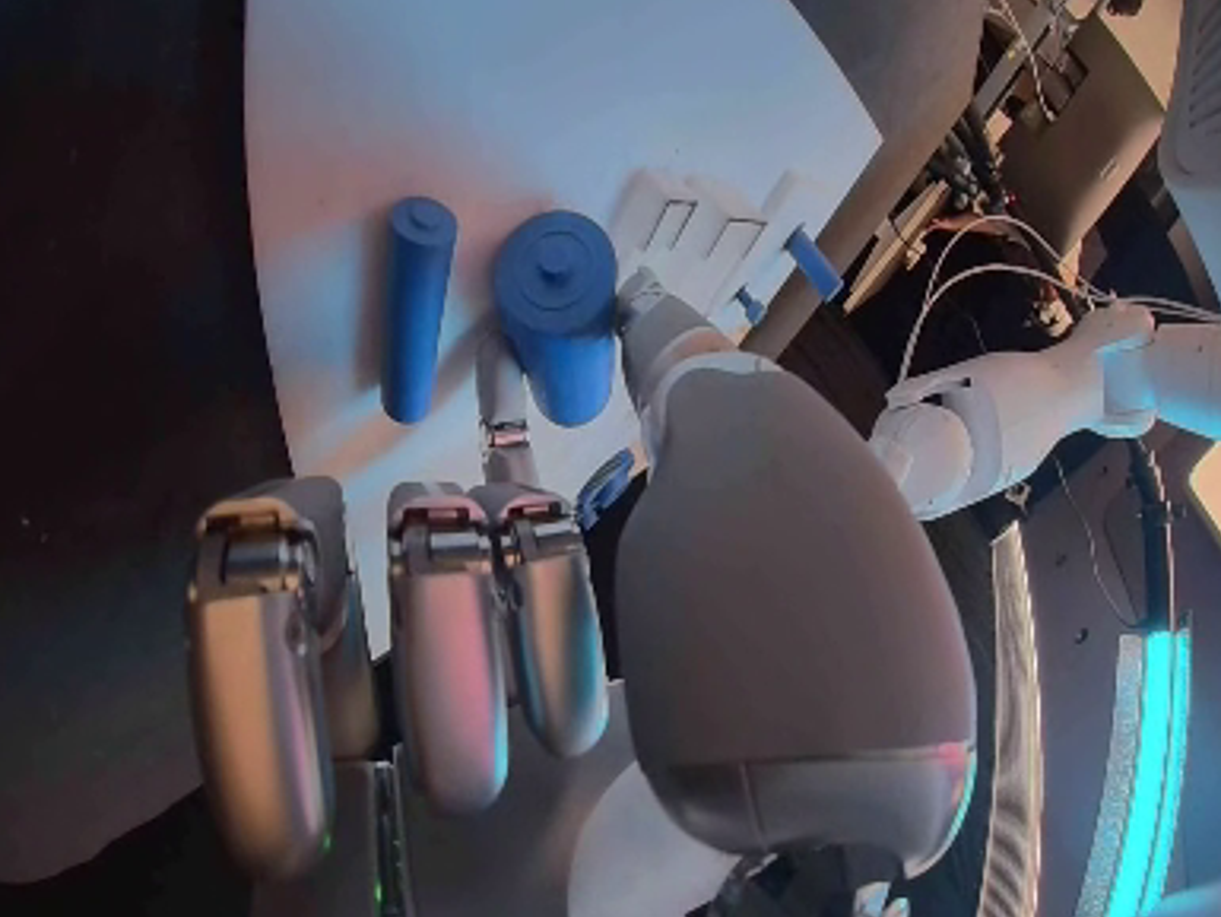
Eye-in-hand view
Based on the photo, the length of the slimmer blue rod at x=417, y=303 is estimated at 0.05 meters.
Of the short blue cylinder at x=559, y=299 and the board at x=528, y=33, the more remote from the camera is the short blue cylinder.
The slimmer blue rod at x=417, y=303 appears at a camera distance of 0.08 meters.
The slimmer blue rod at x=417, y=303 and the board at x=528, y=33 are 0.05 meters apart.
